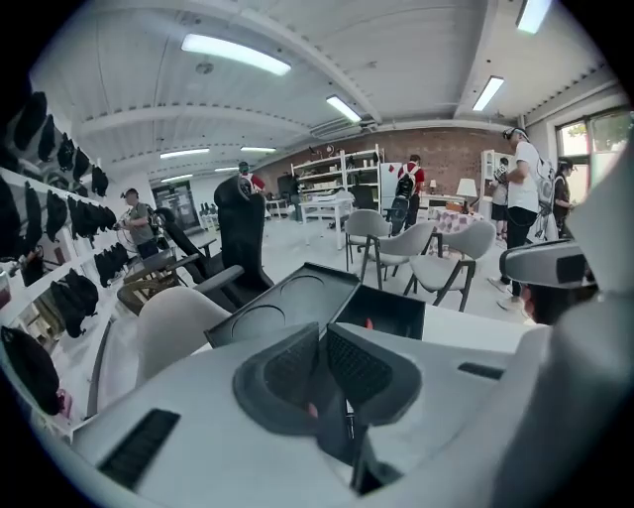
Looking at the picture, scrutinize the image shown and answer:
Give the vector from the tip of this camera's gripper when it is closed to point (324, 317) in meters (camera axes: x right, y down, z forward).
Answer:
(0.000, 0.042, 0.093)

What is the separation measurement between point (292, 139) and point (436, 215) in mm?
4590

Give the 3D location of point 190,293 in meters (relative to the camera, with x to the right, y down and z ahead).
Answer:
(-0.425, 0.142, 0.396)

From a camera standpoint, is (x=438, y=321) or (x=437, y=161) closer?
(x=438, y=321)

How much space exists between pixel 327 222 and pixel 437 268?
325.1 cm

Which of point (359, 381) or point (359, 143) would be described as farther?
point (359, 143)

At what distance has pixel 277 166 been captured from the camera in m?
5.030

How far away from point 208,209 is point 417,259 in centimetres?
581.9

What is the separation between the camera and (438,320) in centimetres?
22.3

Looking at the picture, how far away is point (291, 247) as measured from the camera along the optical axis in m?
2.796

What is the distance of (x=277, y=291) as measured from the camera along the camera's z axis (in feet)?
0.869

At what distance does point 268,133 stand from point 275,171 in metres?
1.809

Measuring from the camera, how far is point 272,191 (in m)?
5.522

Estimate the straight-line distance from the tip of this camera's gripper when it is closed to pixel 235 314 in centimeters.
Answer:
18.2

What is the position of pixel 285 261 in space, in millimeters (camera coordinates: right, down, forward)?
(-520, 173, 2310)

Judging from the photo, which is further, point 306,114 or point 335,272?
point 306,114

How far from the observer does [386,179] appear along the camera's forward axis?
3269 mm

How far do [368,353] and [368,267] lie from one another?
1923 mm

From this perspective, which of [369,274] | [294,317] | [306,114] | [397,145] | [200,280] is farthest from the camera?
[397,145]

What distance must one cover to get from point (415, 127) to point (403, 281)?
12.733 feet

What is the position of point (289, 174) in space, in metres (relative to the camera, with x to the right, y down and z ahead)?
(-1.031, -2.708, 4.902)

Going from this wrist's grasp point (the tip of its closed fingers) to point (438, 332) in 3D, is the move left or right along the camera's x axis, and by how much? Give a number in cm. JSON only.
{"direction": "right", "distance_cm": 20.3}

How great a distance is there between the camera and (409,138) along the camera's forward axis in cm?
298.7

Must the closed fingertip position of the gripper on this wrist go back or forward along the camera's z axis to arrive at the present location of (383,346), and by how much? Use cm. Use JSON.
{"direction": "back", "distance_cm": 5.0}

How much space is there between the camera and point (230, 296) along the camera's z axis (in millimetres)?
564

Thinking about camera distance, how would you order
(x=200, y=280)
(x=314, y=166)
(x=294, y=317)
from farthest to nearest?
(x=314, y=166)
(x=200, y=280)
(x=294, y=317)

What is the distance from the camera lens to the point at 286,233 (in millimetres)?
3699
